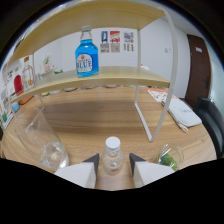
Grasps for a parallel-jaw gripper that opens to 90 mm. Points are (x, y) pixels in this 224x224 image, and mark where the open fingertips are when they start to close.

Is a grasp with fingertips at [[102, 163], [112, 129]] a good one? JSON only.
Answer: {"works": false, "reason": "blocked"}

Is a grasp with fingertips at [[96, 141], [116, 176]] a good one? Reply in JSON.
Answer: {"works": true}

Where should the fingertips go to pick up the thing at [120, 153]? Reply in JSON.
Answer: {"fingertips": [[95, 157], [129, 156]]}

